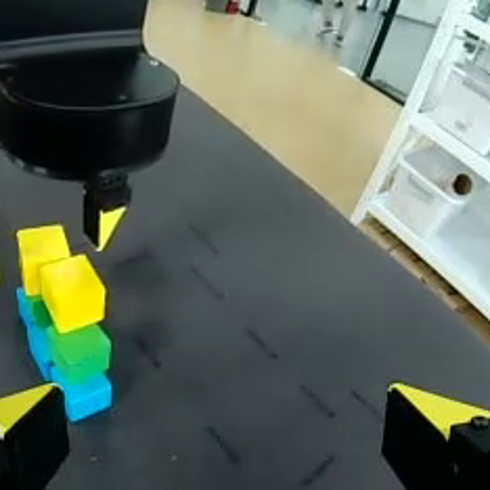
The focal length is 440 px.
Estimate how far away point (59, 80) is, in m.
0.134
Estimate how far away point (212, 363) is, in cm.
32.8
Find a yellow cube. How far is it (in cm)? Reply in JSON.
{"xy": [72, 287], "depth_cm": 23.6}
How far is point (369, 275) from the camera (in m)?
0.454
